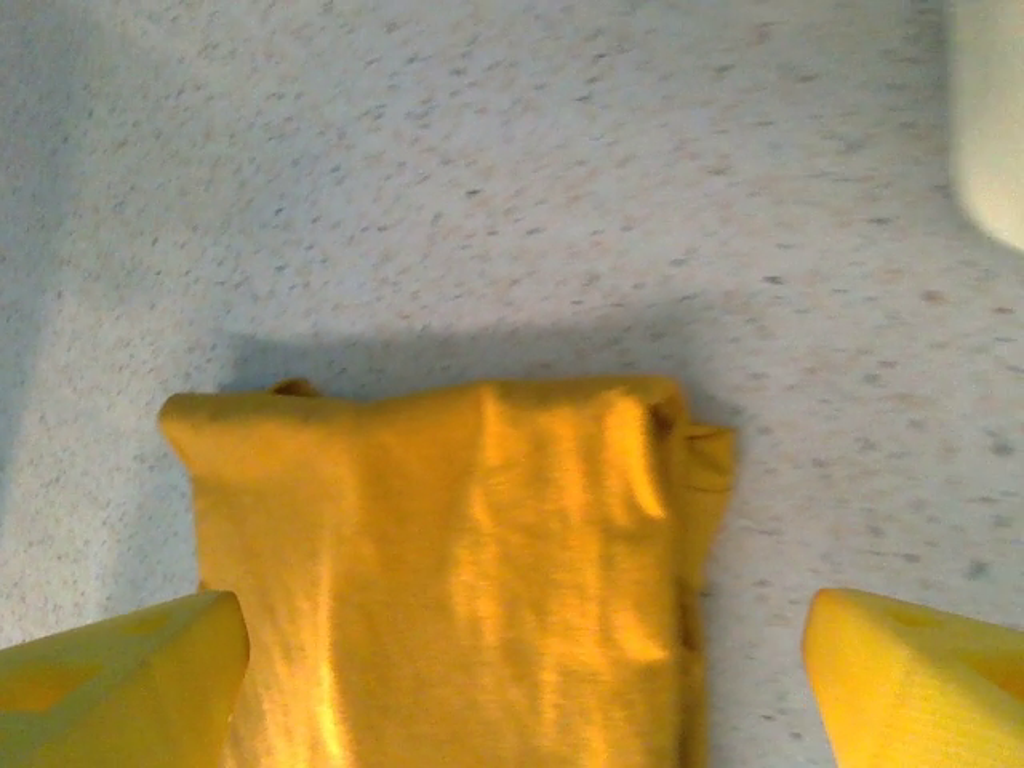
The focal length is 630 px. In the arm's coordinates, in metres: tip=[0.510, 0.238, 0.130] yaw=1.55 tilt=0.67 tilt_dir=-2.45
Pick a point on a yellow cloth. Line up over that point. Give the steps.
Yellow cloth: pixel (460, 567)
Going straight down, the gripper lands at: (667, 526)
Gap right in the picture ≈ -0.067 m
Gap up in the picture ≈ -0.018 m
Picture right, in the arm's axes = (cos(yaw), sin(yaw)) = (cos(1.55), sin(1.55)) = (0.021, 1.000)
Picture up, in the arm's axes = (-sin(yaw), cos(yaw)) = (-1.000, 0.021)
Move = gap right × picture right + gap up × picture up = -0.067 × (0.021, 1.000) + (-0.018) × (-1.000, 0.021) = (0.017, -0.067) m
Target = tip + move = (0.510, 0.238) + (0.017, -0.067) = (0.527, 0.171) m
Length of the move = √(0.017² + (-0.067)²) = 0.069 m
Already lined up (within 0.02 m)? 0.069 ≥ 0.02, so no
